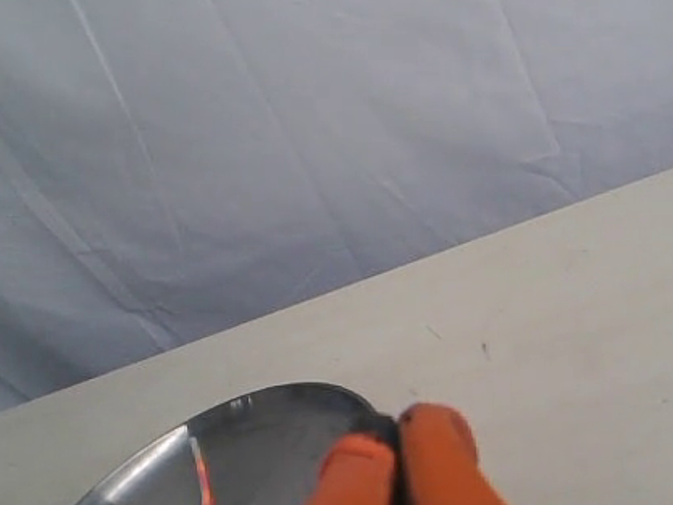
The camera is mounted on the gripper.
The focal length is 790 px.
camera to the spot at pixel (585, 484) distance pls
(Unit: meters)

0.395 m

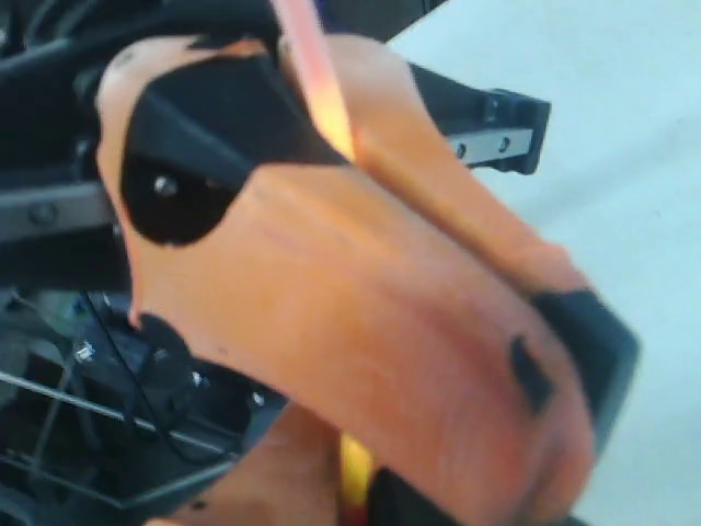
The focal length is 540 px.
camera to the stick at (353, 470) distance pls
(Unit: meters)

0.072 m

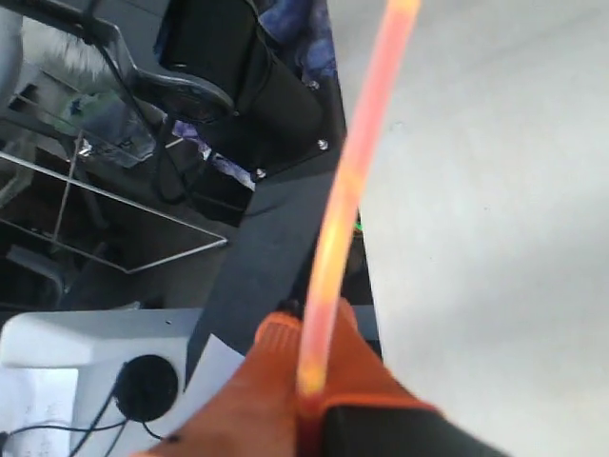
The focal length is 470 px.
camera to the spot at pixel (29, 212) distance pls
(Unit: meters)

1.939 m

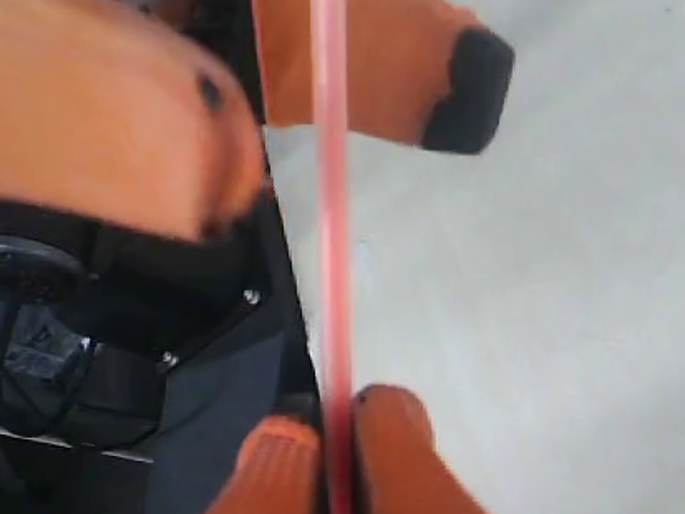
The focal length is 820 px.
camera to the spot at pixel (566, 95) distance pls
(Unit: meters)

0.411 m

